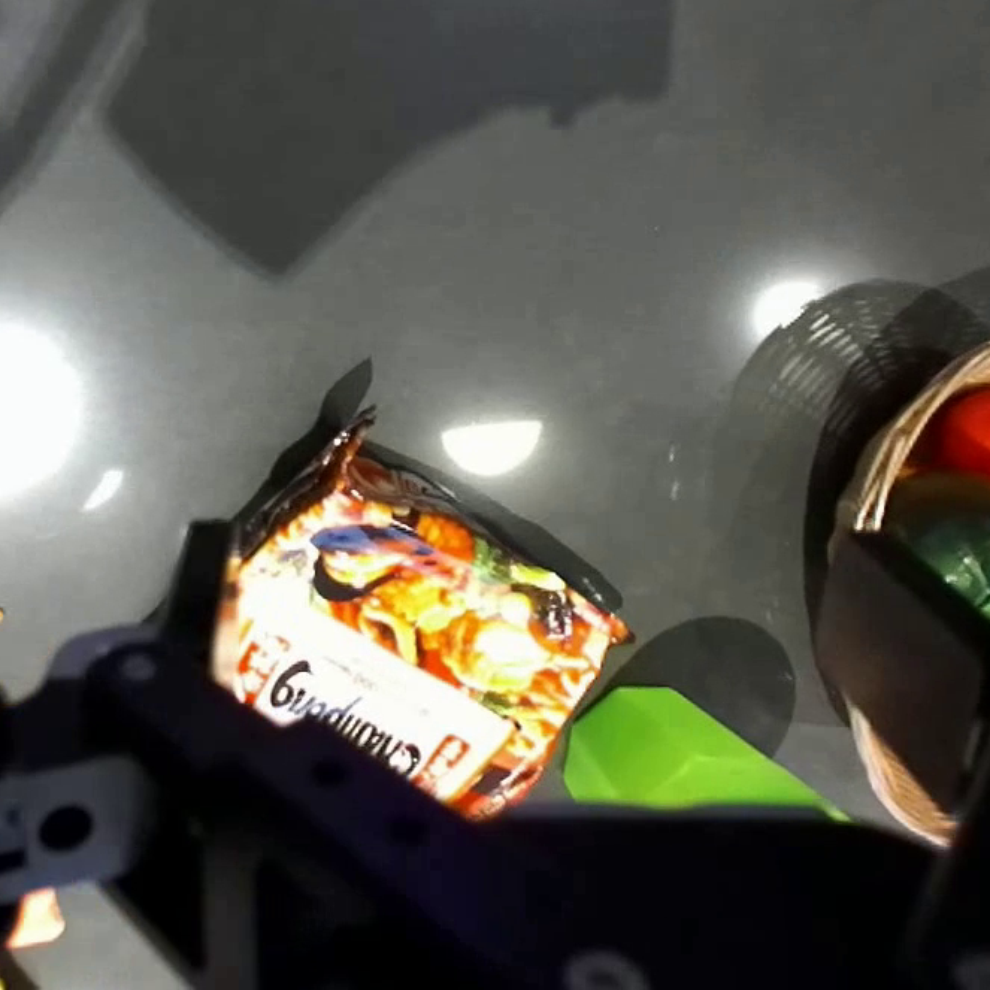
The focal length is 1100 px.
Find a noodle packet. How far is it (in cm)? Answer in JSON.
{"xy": [403, 636], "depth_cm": 40.9}
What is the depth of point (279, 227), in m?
0.40
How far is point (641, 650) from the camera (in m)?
0.48
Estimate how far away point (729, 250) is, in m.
0.43
